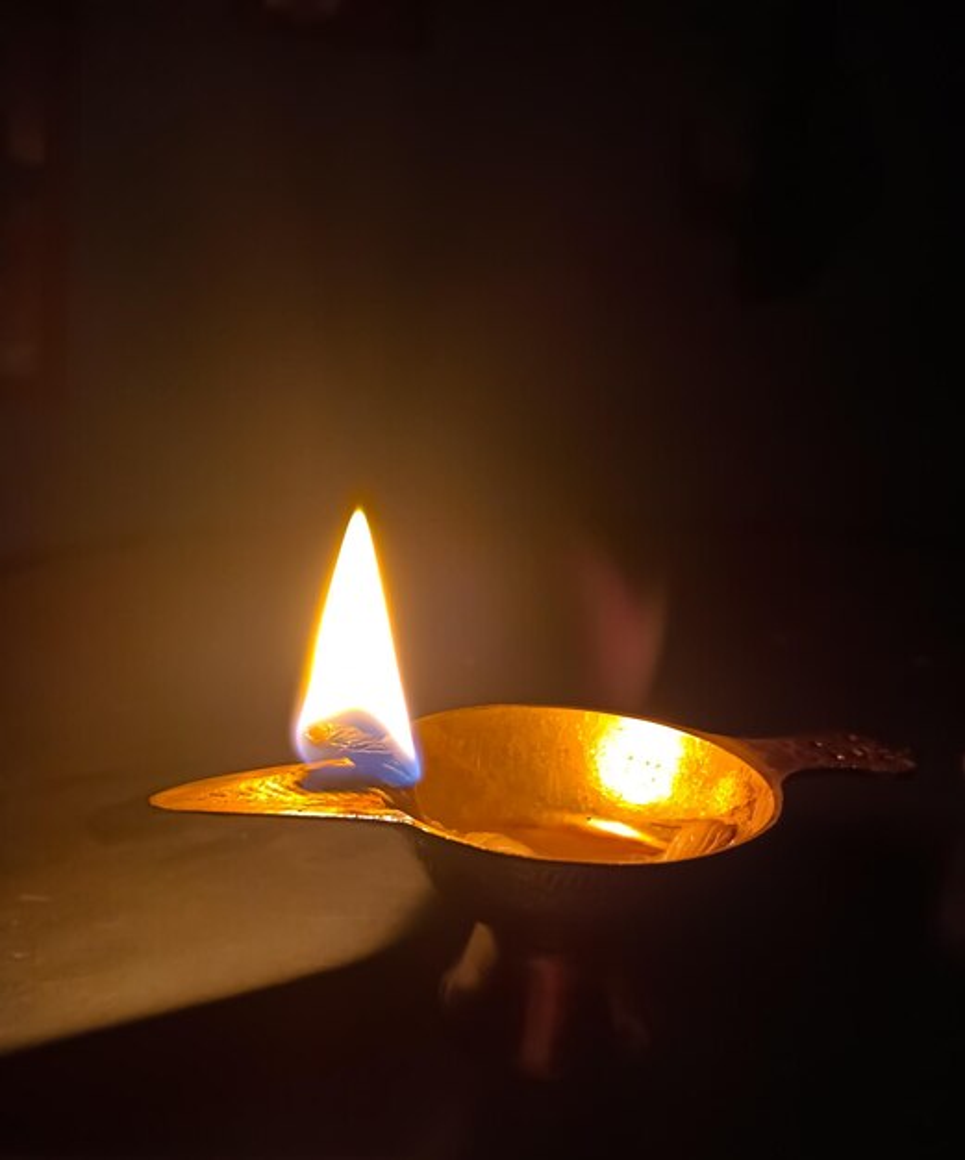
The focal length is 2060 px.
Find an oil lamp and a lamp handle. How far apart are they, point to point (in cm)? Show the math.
Oil lamp: at (517, 799), depth ≈ 31.1 cm
Lamp handle: at (830, 753), depth ≈ 30.2 cm
Difference across the image ≈ 4.6 cm
Depth difference = 31.1 - 30.2 = 0.9 cm
Distance = √(difference across the image² + depth difference²) = √(4.6² + 0.9²) = 4.7 cm
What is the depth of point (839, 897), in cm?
33.4
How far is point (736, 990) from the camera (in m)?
0.302
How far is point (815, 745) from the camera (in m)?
0.303
